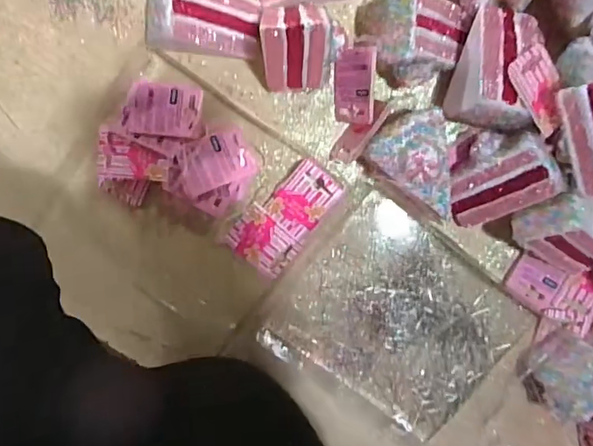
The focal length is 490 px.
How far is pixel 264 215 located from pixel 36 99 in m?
0.220

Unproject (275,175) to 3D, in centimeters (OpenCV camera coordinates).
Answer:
(-1.9, -4.2, 43.2)

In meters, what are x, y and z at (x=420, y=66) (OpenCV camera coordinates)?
(0.096, -0.121, 0.382)

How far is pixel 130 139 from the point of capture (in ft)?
1.323

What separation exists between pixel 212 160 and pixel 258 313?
0.479 ft

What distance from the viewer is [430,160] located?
0.365 metres

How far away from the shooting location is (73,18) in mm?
407

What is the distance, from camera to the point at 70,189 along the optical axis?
16.88 inches

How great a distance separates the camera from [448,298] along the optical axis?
0.452m

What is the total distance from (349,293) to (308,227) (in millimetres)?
73

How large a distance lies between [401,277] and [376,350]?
73mm

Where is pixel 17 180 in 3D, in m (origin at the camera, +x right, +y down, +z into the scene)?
(-0.242, -0.037, 0.419)

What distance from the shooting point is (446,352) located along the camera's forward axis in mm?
459

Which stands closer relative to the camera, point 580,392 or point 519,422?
point 580,392

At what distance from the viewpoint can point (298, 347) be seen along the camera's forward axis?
0.453m

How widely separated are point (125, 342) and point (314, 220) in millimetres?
210

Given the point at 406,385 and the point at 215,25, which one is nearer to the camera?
the point at 215,25

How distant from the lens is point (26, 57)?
0.411 m

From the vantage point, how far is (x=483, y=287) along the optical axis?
44.8cm

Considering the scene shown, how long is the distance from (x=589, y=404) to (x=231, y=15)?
41.7 centimetres

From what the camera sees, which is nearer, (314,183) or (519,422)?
(314,183)
